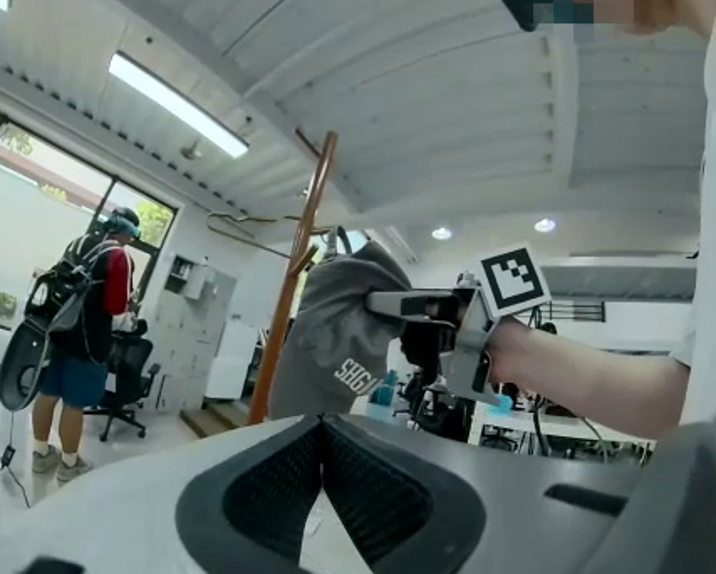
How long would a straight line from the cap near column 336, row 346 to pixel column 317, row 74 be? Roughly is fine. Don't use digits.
one hundred ninety centimetres

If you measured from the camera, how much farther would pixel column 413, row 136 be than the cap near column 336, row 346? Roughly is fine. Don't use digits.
one hundred sixty-two centimetres

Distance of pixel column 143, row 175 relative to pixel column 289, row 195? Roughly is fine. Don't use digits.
one hundred ninety centimetres

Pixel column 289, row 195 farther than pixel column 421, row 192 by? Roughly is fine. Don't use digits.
forty centimetres

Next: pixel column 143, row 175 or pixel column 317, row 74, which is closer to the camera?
pixel column 317, row 74

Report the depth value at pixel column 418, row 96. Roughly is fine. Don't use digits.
one hundred fifty-two centimetres

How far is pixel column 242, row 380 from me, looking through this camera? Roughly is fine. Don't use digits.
two hundred ninety centimetres

